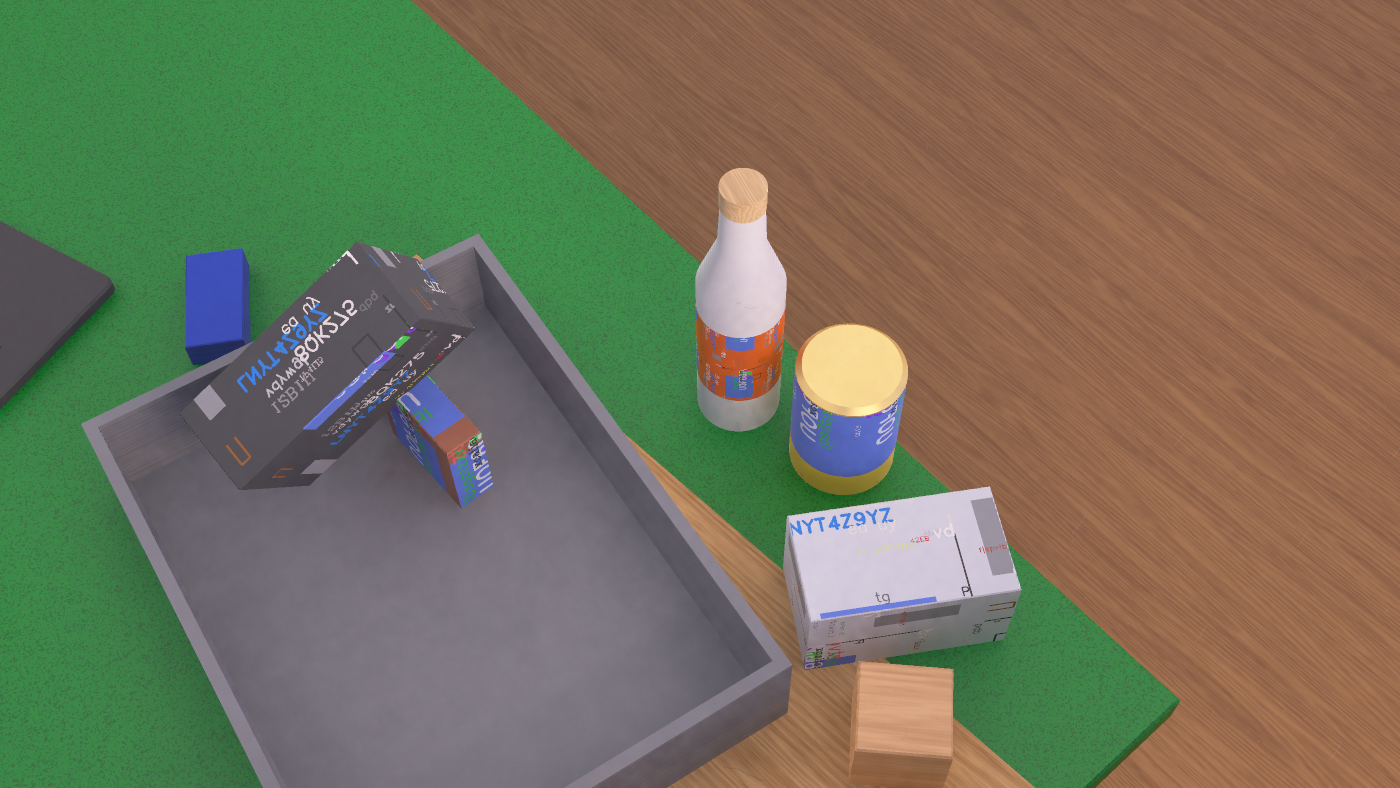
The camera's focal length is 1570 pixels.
In this image, the depth of the point at <570, 488> is roughly 43.2 inches.
Looking through the camera, the bottle at <740, 310> is about 39.7 inches away.
Between the block at <216, 304> and the bottle at <740, 310>, the distance is 16.4 inches.
Relative to the camera, the box at <326, 369> sits at a depth of 38.2 inches.
